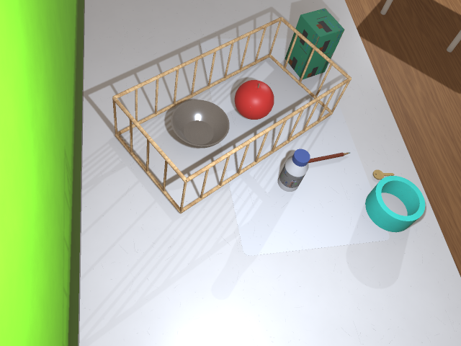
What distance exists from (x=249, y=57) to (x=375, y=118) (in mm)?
319

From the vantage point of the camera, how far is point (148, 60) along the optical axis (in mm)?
1014

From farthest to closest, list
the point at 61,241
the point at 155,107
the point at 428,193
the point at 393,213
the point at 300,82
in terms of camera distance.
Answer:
1. the point at 428,193
2. the point at 300,82
3. the point at 155,107
4. the point at 393,213
5. the point at 61,241

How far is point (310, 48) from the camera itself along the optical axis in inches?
39.13

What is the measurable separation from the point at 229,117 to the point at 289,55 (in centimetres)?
20.7

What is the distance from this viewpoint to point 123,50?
3.337 ft

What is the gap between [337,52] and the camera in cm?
113.3

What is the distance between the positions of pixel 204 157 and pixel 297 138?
20.6cm

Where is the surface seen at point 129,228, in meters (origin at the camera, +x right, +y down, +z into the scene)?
(-0.175, 0.097, 0.797)

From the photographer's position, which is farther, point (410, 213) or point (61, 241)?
point (410, 213)

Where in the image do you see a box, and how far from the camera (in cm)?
(320, 36), 95.4 cm

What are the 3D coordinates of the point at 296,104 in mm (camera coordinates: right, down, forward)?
(145, -150, 1017)

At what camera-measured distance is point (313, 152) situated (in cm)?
95.4

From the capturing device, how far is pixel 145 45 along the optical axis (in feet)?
3.40

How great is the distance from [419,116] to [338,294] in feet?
4.78

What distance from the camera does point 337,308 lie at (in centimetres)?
78.3

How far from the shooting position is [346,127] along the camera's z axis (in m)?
1.00

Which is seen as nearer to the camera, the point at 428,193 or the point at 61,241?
the point at 61,241
